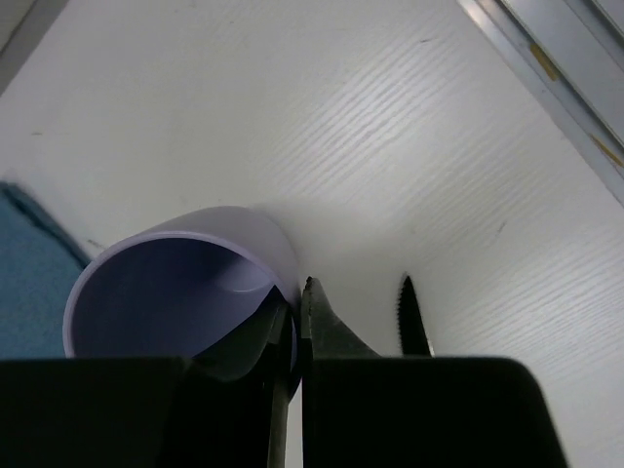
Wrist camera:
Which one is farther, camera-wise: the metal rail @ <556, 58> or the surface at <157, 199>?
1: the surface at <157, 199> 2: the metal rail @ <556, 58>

1: the surface at <157, 199>

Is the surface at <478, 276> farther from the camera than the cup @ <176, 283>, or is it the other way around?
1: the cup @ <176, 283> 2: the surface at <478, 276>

2: the surface at <478, 276>

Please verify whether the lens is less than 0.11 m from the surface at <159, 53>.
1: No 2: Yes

1: No

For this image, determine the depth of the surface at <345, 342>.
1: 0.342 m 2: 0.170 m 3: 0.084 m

3: 0.084 m

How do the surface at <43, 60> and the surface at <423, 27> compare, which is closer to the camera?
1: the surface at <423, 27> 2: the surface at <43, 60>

1: the surface at <423, 27>

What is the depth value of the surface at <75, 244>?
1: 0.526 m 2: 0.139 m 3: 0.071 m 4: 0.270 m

4: 0.270 m

